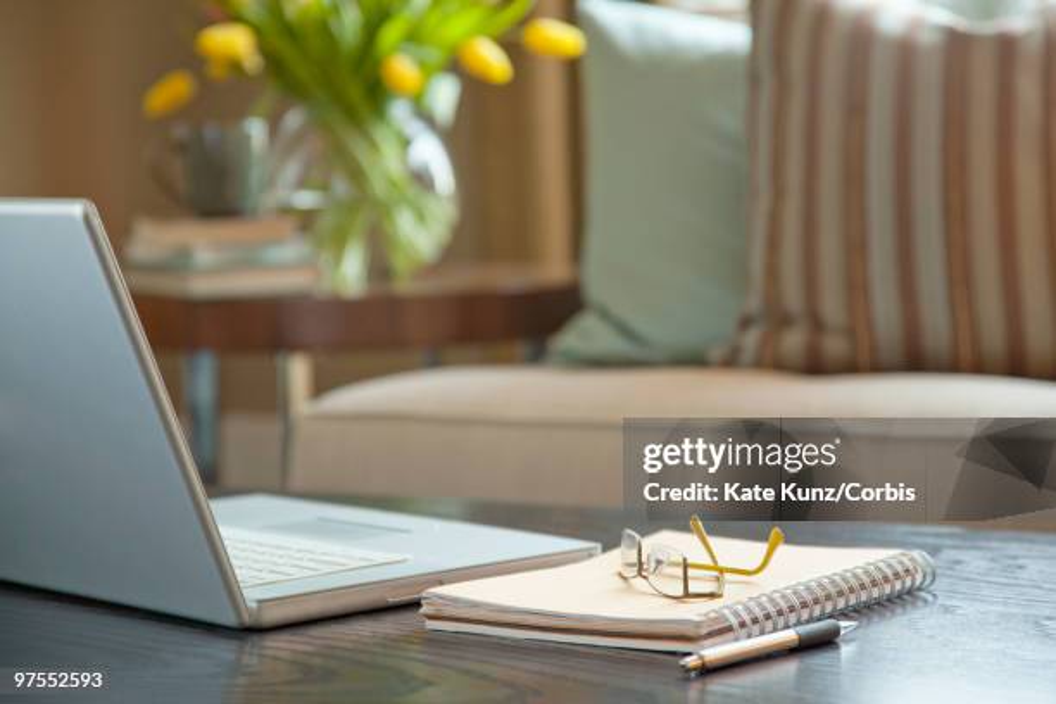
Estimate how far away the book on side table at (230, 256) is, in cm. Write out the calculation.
Edge pixels: (123, 258), (311, 255)
Real size ≈ 25.3 cm
Apparent size = √((311 − 123)² + (258 − 255)²) = 188 px
Focal length ≈ 2590 px
Distance = focal length × real size ÷ apparent size = 2590 × 25.3 ÷ 188 = 348.5 cm
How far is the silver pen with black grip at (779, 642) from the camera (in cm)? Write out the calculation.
Edge pixels: (681, 666), (857, 624)
Real size ≈ 8.0 cm
Apparent size = √((857 − 681)² + (666 − 624)²) = 181 px
Distance = focal length × real size ÷ apparent size = 2590 × 8.0 ÷ 181 = 114.5 cm
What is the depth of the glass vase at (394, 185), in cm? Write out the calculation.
Edge pixels: (394, 99), (394, 279)
Real size ≈ 25.5 cm
Apparent size = 279 − 99 = 180 px
Distance = focal length × real size ÷ apparent size = 2590 × 25.5 ÷ 180 = 366.9 cm
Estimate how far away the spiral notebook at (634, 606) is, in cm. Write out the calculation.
Edge pixels: (423, 593), (918, 590)
Real size ≈ 23.5 cm
Apparent size = √((918 − 423)² + (593 − 590)²) = 495 px
Distance = focal length × real size ÷ apparent size = 2590 × 23.5 ÷ 495 = 123.0 cm
